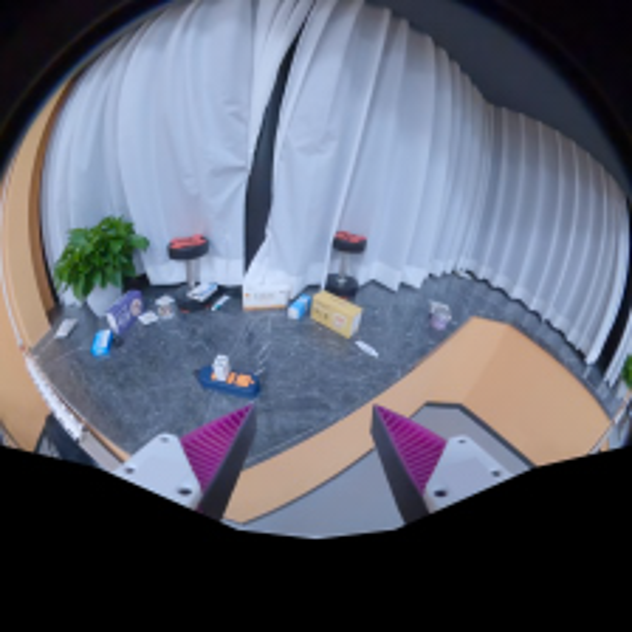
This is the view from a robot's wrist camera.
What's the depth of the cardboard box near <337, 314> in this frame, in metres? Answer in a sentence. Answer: The camera is separated from the cardboard box near <337, 314> by 0.856 m.
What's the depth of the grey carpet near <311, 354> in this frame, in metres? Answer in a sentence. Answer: The camera is separated from the grey carpet near <311, 354> by 0.778 m.
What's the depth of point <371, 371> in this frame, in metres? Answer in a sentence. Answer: The camera is separated from point <371, 371> by 0.746 m.
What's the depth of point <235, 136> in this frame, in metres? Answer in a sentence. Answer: The camera is separated from point <235, 136> by 0.600 m.
